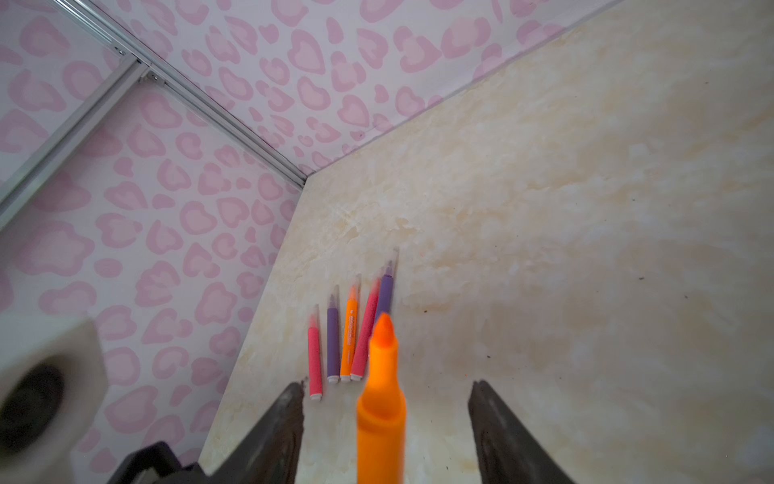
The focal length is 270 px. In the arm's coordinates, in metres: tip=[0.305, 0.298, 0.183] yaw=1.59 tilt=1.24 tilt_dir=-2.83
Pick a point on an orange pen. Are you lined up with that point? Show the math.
Orange pen: at (383, 400)
Spot straight below the gripper: (381, 397)
Offset right in the image ≈ 0.010 m
Offset up in the image ≈ -0.003 m
Image right, in the arm's axes = (cos(yaw), sin(yaw)) = (cos(1.59), sin(1.59)) = (-0.019, 1.000)
Image up, in the arm's axes = (-sin(yaw), cos(yaw)) = (-1.000, -0.019)
Move = offset right * image right + offset up * image up = 0.010 * (-0.019, 1.000) + (-0.003) * (-1.000, -0.019) = (0.003, 0.010) m
Goal = tip + move = (0.305, 0.298) + (0.003, 0.010) = (0.308, 0.308) m
Distance to move = sqrt(0.003^2 + 0.010^2) = 0.010 m
Lined up (within 0.02 m)? 0.010 < 0.02, so yes
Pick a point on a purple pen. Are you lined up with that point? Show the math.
Purple pen: at (334, 358)
Spot straight below the gripper: (381, 397)
Offset right in the image ≈ -0.219 m
Offset up in the image ≈ 0.090 m
Image right, in the arm's axes = (cos(yaw), sin(yaw)) = (cos(1.59), sin(1.59)) = (-0.019, 1.000)
Image up, in the arm's axes = (-sin(yaw), cos(yaw)) = (-1.000, -0.019)
Move = offset right * image right + offset up * image up = -0.219 * (-0.019, 1.000) + 0.090 * (-1.000, -0.019) = (-0.086, -0.221) m
Goal = tip + move = (0.305, 0.298) + (-0.086, -0.221) = (0.219, 0.077) m
Distance to move = sqrt((-0.086)^2 + (-0.221)^2) = 0.237 m
Lined up (within 0.02 m)? 0.237 >= 0.02, so no
